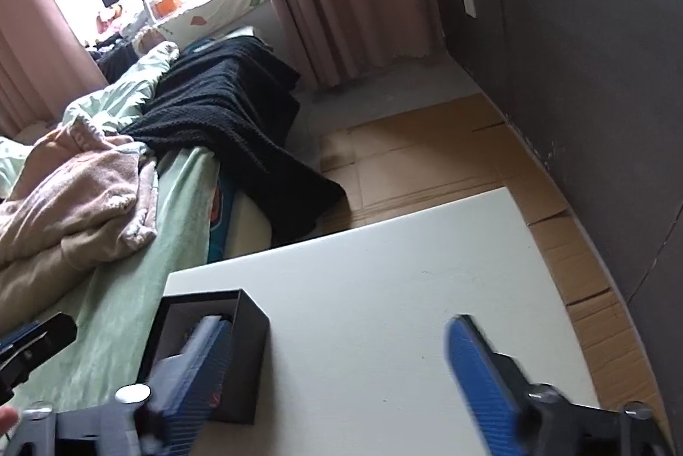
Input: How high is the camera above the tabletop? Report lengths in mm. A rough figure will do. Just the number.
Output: 283
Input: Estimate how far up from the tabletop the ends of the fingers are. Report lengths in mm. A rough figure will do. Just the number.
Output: 169
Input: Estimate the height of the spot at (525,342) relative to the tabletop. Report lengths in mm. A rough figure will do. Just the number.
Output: 0
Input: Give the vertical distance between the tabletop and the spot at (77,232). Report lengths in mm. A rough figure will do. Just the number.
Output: 72
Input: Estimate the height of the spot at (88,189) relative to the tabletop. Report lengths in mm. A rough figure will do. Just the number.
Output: 100
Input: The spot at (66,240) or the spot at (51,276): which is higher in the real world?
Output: spot at (66,240)
